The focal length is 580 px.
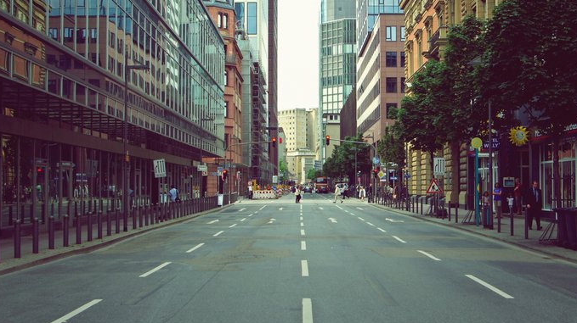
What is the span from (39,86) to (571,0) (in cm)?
1691

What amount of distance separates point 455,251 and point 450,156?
93.3ft

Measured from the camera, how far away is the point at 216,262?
13.7 meters

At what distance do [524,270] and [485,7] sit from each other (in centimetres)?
2704

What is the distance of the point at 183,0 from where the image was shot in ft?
153

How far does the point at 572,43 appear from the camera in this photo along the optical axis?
52.3 feet

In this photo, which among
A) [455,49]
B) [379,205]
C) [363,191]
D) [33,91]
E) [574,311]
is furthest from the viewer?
[363,191]

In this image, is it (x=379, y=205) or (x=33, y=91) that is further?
(x=379, y=205)

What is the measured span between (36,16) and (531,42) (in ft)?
54.6

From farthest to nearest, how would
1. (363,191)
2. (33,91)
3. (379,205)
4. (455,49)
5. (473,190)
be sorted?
(363,191)
(379,205)
(473,190)
(455,49)
(33,91)

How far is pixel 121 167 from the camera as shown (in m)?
33.6

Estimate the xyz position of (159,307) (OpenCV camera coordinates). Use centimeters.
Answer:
(-188, 212, 844)

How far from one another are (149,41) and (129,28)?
169 inches

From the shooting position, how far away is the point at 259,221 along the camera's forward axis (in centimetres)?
2974

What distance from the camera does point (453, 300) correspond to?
8.80m

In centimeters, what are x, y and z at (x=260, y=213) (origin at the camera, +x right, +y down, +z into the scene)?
(-189, 351, 3919)

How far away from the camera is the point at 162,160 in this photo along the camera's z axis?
2844 cm

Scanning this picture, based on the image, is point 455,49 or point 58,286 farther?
point 455,49

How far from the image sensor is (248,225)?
27.3 metres

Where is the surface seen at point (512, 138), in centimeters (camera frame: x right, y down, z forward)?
(976, -100, 2503)

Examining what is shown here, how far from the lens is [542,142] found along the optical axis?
95.7ft

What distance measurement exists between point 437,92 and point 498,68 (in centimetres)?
1205

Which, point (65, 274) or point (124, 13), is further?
point (124, 13)
